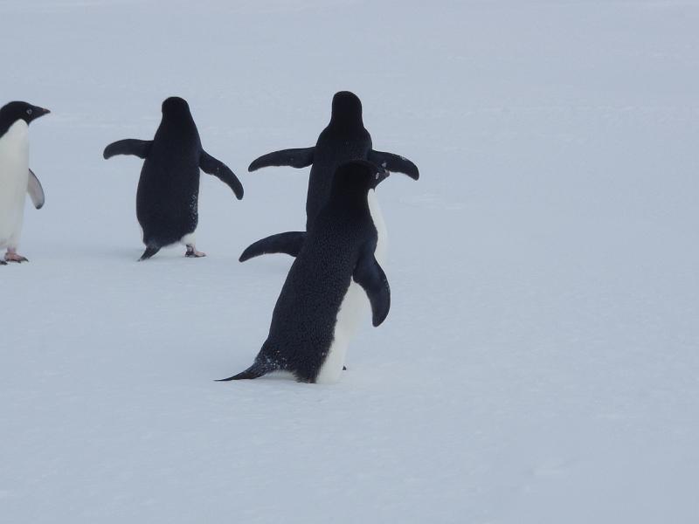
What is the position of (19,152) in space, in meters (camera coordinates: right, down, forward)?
(-1.53, -0.51, 9.69)

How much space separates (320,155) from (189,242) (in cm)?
98

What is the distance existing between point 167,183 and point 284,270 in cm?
79

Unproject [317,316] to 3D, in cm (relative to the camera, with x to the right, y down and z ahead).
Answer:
(-9, 16, 608)

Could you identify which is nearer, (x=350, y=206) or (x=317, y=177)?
(x=350, y=206)

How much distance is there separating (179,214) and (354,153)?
1103 millimetres

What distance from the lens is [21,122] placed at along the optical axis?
9773 mm

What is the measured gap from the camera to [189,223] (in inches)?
403

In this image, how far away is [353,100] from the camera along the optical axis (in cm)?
941

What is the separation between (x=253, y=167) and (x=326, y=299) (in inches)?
165

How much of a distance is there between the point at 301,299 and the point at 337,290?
117 mm

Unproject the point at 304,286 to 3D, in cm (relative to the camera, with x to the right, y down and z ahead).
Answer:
(-13, 7, 616)

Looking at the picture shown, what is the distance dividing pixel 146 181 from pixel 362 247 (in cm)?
420

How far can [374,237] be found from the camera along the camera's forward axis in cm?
626

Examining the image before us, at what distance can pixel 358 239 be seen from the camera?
618 centimetres

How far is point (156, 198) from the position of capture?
33.3 ft

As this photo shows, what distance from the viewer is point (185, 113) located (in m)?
10.3

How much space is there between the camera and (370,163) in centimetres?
640

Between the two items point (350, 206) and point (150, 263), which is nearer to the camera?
point (350, 206)

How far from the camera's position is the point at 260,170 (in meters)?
16.2
